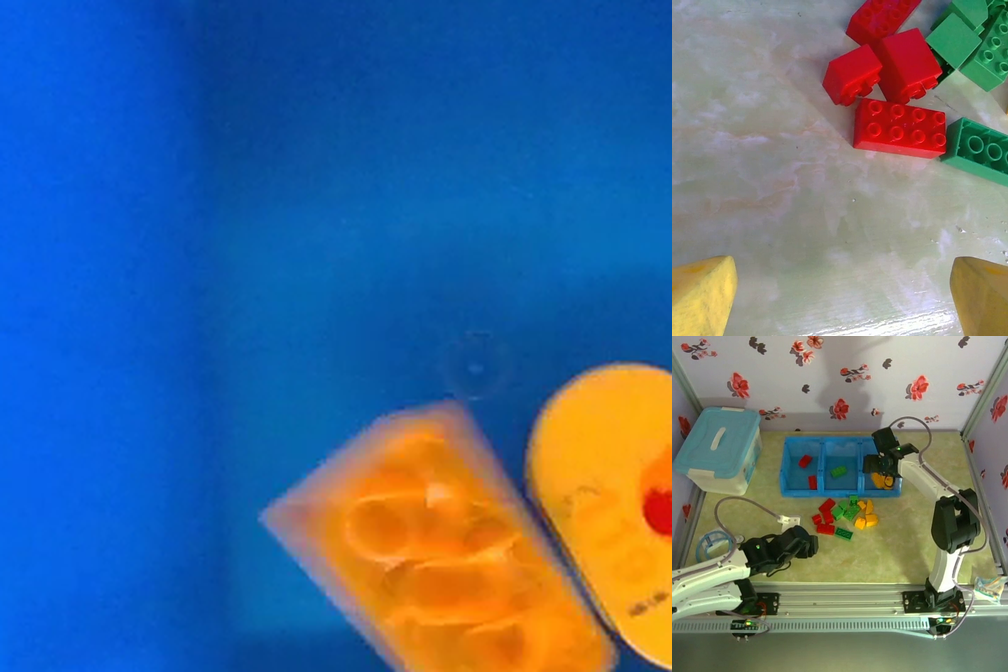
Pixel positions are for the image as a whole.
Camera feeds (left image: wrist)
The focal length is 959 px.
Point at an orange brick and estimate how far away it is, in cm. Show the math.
Location: (442, 579)
Edges: (376, 649), (529, 518)
Size in pixels = sqrt((529 - 376)^2 + (649 - 518)^2) = 201 px
Physical size: about 3.7 cm
Distance from the camera = focal length * physical size / size in pixels = 959 * 3.7 / 201 = 17.7 cm
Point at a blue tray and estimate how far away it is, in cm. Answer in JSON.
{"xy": [15, 303], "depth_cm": 14.1}
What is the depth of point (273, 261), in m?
0.23
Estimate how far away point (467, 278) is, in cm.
22.8
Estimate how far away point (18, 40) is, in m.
0.15
